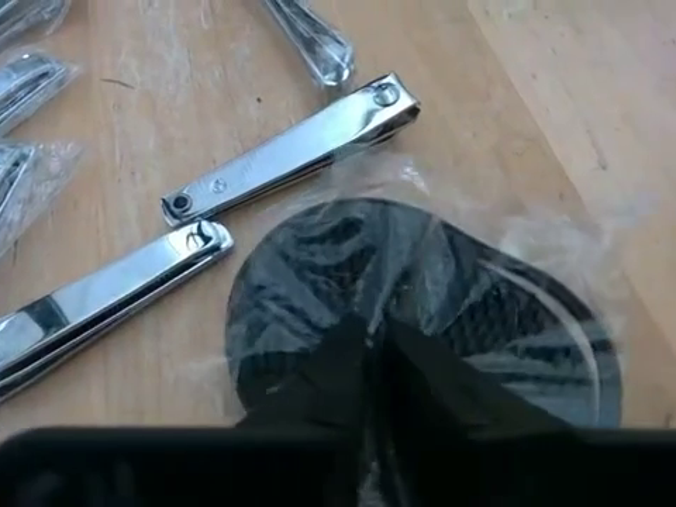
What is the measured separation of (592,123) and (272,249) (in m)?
0.10

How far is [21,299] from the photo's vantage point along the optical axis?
106mm

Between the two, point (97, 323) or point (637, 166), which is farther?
point (637, 166)

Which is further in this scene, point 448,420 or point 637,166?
point 637,166

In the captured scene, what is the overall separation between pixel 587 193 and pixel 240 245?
93 millimetres

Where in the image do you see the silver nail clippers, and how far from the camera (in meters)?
(280, 148), 0.121 meters

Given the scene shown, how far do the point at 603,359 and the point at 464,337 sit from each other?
0.03 metres

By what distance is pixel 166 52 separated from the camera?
0.449 feet

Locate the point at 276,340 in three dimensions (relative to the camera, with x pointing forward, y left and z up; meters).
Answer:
(0.104, 0.014, -0.020)

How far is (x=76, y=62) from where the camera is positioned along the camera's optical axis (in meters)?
0.13

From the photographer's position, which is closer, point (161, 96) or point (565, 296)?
point (565, 296)

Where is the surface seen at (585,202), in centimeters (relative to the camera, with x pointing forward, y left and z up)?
(12.1, -6.5, 1.4)

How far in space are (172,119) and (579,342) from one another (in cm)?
12.0

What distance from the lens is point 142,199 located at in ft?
0.38

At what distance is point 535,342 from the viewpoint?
104mm

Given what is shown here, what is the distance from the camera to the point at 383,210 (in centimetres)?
11.5

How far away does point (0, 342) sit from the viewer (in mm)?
100

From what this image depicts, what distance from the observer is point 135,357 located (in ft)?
0.33

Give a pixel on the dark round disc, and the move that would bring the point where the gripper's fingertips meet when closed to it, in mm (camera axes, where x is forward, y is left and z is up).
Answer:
(437,317), offset (-3, -16, 4)
